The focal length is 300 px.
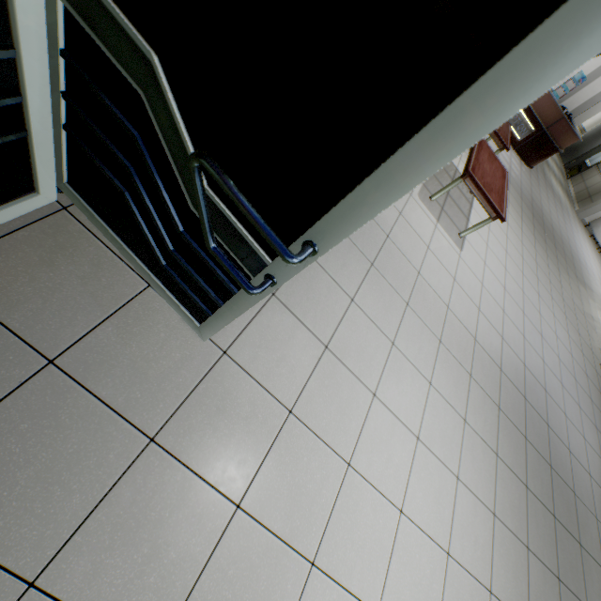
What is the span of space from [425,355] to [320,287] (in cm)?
120

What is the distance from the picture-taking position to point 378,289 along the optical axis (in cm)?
256

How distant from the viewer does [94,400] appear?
3.96 feet

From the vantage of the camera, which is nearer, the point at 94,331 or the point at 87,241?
the point at 94,331

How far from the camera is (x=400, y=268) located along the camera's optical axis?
288 centimetres

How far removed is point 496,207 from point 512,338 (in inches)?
65.4

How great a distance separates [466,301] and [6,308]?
3.79 meters

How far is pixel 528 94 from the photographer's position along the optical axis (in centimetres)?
44

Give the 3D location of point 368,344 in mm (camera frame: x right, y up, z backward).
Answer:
(510, -327, -2250)

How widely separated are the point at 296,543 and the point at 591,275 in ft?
37.0

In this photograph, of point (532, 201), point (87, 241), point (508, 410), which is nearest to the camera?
point (87, 241)

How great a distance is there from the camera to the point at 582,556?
2965 millimetres

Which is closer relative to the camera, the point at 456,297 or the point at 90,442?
the point at 90,442

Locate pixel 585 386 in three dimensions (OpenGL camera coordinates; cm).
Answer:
(461, -139, -486)

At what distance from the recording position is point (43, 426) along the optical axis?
1.10 meters

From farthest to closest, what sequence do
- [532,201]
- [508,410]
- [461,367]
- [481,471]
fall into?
[532,201], [508,410], [461,367], [481,471]

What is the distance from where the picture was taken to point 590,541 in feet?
10.4

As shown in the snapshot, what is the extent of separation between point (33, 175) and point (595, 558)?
5525 millimetres

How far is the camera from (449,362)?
9.17ft

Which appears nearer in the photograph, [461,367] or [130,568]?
[130,568]

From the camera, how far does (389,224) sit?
3.04m

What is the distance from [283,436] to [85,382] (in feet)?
3.14

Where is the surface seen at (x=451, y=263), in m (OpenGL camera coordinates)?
(1.79, 0.44, -3.57)
